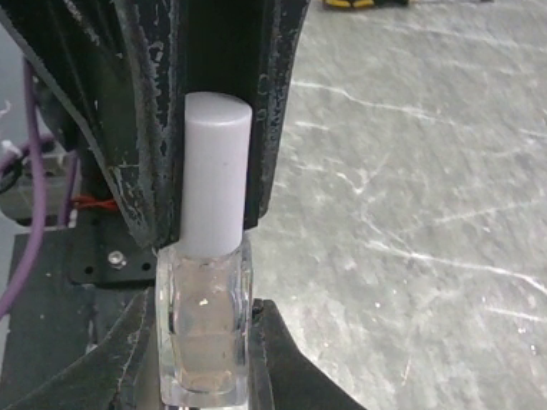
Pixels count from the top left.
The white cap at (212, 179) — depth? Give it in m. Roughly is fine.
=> The white cap at (212, 179) sits about 0.12 m away.
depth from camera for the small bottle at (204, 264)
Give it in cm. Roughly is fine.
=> It's about 13 cm away.
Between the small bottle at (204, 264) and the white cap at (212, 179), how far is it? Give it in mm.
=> ~19 mm
